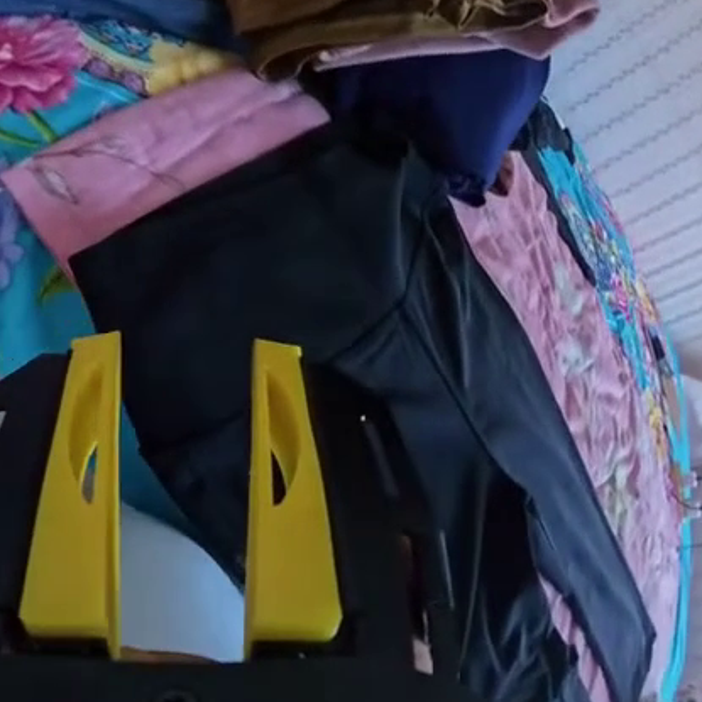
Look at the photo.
- the spot at pixel (526, 38) distance to camera: 35 cm.
- Euclidean the spot at pixel (249, 237)–the spot at pixel (87, 27): 21 cm.
- camera-to-spot at pixel (499, 388) distance: 46 cm.
- farther object (the spot at pixel (489, 616) | the spot at pixel (87, 27)): The spot at pixel (489, 616).
- estimated 3D distance, the spot at pixel (489, 616) to the spot at pixel (526, 38): 48 cm.
